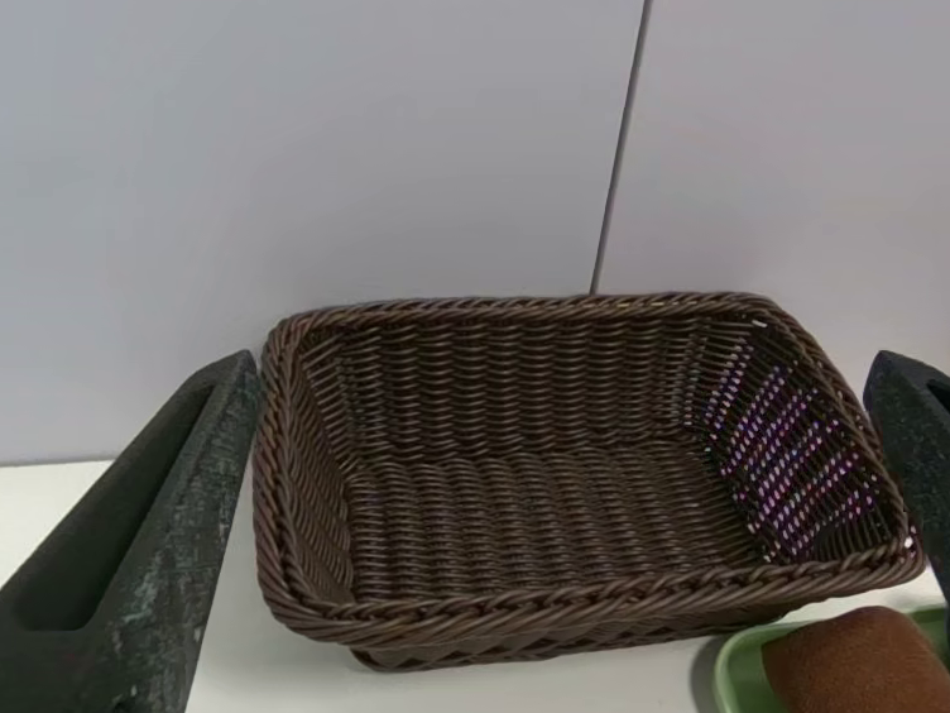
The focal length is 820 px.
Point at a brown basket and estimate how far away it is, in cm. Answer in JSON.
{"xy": [569, 474], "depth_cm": 49.7}
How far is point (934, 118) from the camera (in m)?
0.429
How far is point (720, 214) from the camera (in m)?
0.448
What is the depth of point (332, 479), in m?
0.453
